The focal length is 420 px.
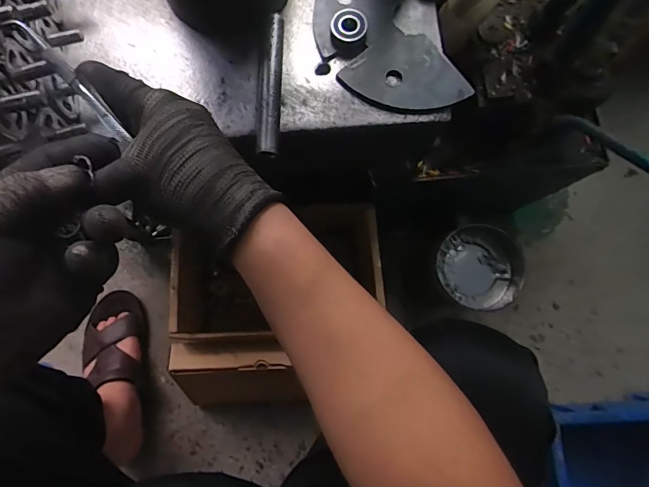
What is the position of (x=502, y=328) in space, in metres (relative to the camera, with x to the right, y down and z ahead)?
(0.352, 0.170, 0.886)

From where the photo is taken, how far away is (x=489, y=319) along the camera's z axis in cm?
90.2

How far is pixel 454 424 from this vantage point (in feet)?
0.86

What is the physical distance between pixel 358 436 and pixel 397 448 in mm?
25

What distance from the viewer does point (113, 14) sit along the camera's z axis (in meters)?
0.41

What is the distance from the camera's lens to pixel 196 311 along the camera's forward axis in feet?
2.52

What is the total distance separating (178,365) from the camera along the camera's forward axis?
1.997 feet

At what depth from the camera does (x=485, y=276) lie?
2.226 feet

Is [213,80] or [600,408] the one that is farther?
[600,408]

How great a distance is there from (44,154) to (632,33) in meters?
1.01

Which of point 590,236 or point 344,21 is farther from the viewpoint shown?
point 590,236

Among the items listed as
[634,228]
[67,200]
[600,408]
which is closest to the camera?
[67,200]

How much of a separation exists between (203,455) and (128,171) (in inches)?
27.86

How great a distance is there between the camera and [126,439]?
67.3 cm

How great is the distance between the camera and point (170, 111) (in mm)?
263

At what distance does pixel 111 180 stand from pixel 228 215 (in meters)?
0.07

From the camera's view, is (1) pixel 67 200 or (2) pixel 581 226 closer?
(1) pixel 67 200

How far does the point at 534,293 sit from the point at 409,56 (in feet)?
2.06

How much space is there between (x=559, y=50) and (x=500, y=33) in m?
0.07

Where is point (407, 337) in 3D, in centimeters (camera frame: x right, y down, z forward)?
(5.5, 6.4, 29.3)

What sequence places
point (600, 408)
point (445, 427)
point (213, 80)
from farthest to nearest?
point (600, 408) > point (213, 80) > point (445, 427)

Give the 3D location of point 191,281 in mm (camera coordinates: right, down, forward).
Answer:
(-249, 71, 767)

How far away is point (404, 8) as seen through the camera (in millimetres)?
436
